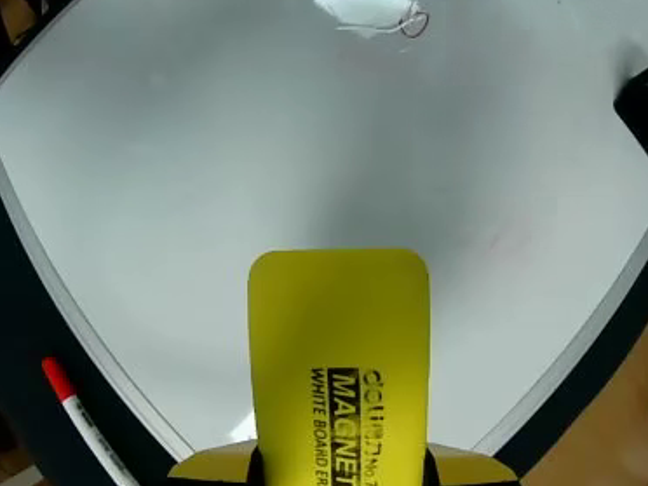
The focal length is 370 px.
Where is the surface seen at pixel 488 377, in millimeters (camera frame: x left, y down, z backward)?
(-110, 88, -216)

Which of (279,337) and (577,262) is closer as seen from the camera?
(279,337)

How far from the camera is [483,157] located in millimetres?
235

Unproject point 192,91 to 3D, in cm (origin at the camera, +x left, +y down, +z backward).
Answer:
(9.9, -11.6, -24.8)

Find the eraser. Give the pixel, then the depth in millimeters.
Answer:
(338,384), 86 millimeters

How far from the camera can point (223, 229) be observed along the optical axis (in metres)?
0.233

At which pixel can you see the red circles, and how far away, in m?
[415,23], 0.251 m

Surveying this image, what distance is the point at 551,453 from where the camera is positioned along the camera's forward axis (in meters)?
0.214

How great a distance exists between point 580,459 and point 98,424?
399mm

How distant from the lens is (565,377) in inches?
8.41

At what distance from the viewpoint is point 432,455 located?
8.6cm

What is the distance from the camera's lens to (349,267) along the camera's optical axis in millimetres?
93

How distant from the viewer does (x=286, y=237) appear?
0.758 feet

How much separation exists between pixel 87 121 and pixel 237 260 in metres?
0.185

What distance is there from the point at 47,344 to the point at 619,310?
1.527 ft

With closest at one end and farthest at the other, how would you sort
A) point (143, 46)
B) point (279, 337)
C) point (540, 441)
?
point (279, 337)
point (540, 441)
point (143, 46)

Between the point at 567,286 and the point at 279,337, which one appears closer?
the point at 279,337

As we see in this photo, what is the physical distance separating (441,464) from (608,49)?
0.401 metres

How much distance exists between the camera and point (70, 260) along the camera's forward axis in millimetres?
234
